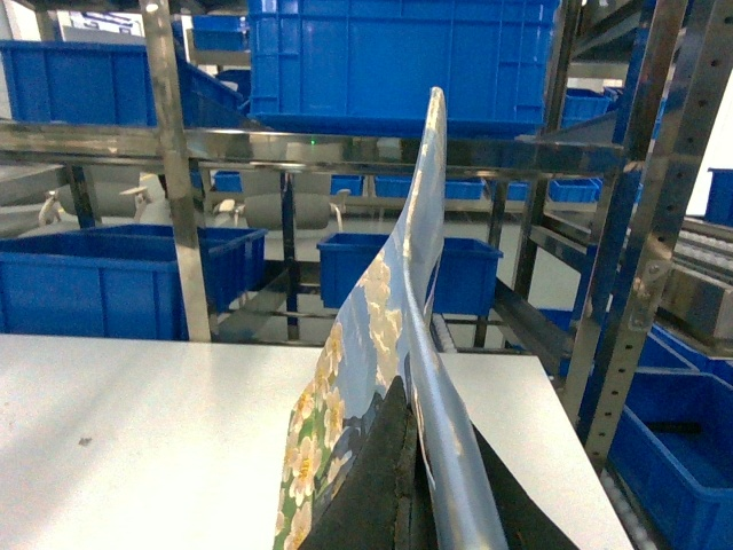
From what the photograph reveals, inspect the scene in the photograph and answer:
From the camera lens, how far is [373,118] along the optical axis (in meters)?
0.62

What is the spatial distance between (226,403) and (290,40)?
506mm

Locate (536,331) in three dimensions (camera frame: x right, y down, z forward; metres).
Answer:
(0.362, 0.103, 1.044)

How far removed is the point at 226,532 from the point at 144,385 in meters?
0.31

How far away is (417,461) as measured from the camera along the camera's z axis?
0.244ft

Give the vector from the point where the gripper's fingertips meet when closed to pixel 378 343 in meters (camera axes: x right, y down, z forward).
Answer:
(-0.009, -0.007, 0.029)

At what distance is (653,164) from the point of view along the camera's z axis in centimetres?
67.4

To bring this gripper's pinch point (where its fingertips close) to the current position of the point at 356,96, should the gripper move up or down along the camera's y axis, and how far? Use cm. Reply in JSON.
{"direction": "up", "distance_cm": 28.2}

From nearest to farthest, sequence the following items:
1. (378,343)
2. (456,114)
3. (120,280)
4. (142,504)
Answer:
1. (378,343)
2. (142,504)
3. (456,114)
4. (120,280)

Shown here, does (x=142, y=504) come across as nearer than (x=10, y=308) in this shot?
Yes

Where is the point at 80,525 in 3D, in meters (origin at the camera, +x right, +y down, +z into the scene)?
(-0.301, 0.243, 0.462)

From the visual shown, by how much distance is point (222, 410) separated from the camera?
0.63 meters

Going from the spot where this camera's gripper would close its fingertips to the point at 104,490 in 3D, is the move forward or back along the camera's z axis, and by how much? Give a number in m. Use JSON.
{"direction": "forward", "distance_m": 0.401}

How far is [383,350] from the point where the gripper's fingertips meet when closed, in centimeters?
2.6

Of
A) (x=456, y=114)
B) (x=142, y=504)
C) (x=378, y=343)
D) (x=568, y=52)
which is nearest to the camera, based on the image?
(x=378, y=343)

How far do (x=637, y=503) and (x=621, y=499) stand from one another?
0.03 meters

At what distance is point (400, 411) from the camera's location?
8.4 cm

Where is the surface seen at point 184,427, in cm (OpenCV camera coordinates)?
(-25.3, 18.6, 60.0)

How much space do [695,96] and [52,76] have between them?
114.8 cm

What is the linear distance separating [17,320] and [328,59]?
75.3 centimetres

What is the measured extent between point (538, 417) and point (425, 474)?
626mm

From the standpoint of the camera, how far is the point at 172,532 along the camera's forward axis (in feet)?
1.50

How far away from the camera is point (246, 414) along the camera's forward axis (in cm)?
62.7

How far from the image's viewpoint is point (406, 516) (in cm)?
6.4

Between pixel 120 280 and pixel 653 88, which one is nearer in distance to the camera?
pixel 653 88

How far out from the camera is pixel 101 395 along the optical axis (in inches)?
25.78
